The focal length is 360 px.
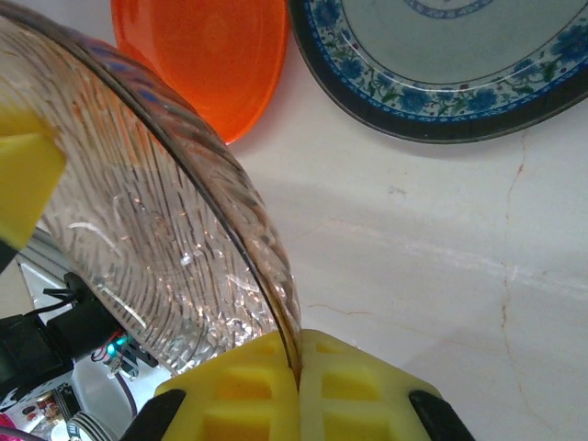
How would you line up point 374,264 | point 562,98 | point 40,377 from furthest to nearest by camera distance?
point 40,377 → point 374,264 → point 562,98

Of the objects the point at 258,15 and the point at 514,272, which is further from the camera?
the point at 258,15

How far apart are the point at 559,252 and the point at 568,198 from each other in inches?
0.98

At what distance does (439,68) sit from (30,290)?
0.761 metres

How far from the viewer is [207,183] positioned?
6.5 centimetres

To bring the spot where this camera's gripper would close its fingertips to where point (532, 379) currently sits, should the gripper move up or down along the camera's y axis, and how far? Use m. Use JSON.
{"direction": "down", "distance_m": 0.049}

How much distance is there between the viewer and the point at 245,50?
0.212 meters

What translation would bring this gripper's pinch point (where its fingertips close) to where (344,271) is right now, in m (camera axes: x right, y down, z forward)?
(0.032, -0.001, 0.138)

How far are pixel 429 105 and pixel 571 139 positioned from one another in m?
0.057

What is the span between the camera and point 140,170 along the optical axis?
0.122m

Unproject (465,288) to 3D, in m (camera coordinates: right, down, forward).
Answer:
(0.091, 0.036, 0.190)

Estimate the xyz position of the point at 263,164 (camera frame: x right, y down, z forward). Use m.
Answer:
(-0.019, -0.037, 0.241)

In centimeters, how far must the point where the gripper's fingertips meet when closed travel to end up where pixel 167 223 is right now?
6.8

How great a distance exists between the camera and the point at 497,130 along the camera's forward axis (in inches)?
5.63

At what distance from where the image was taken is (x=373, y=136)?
19.1cm

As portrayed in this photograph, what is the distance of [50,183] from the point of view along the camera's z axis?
0.133 m

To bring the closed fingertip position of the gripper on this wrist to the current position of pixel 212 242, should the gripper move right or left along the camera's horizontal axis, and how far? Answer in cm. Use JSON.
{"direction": "left", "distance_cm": 2.8}

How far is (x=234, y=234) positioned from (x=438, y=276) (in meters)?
0.161

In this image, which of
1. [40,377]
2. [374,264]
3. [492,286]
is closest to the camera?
[492,286]

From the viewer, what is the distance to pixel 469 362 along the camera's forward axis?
20.2 centimetres

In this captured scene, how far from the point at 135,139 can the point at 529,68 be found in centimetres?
14.8

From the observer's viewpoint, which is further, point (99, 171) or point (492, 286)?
point (492, 286)

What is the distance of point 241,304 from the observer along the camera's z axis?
4.99 inches

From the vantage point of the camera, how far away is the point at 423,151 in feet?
0.586

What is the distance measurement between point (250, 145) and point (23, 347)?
0.345 meters

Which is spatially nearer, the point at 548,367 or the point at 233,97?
the point at 548,367

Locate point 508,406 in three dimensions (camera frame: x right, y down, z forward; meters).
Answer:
(0.119, 0.103, 0.197)
